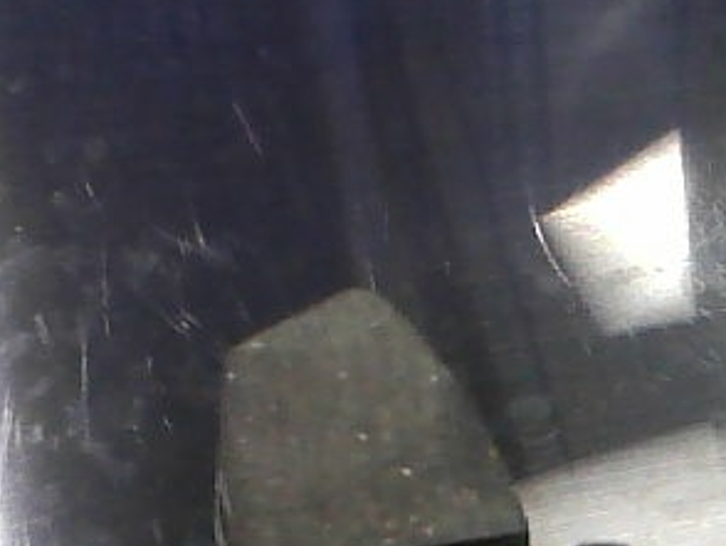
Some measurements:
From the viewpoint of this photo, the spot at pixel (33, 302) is 29.1 cm away.
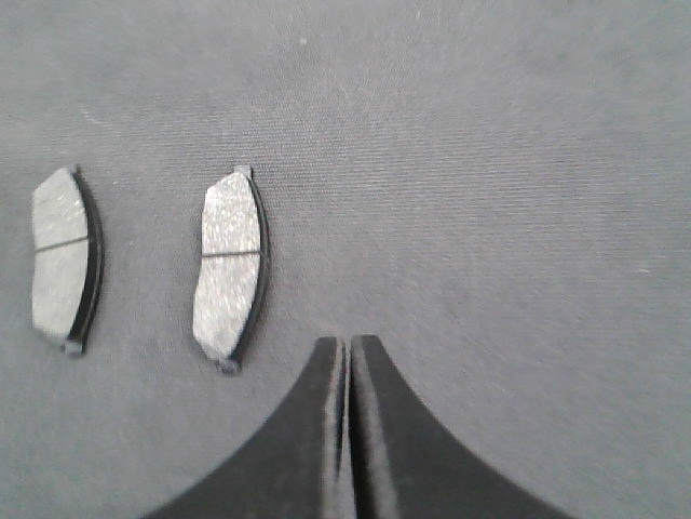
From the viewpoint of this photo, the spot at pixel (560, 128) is 29.4 cm away.
